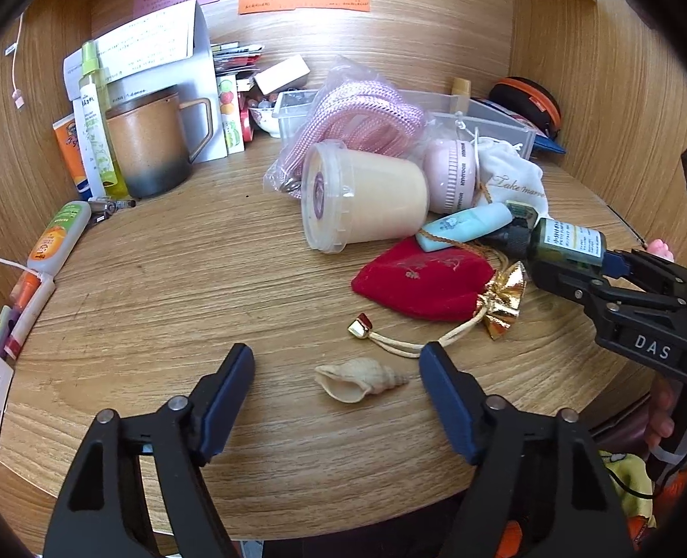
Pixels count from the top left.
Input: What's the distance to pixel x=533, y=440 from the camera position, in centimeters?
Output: 5.5cm
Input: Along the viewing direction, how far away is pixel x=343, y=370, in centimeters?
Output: 10.7cm
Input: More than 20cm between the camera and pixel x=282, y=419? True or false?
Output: False
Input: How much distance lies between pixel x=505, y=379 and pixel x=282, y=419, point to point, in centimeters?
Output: 10.7cm
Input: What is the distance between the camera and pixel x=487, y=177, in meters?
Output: 0.182m
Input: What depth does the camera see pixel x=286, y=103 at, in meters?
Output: 0.296m
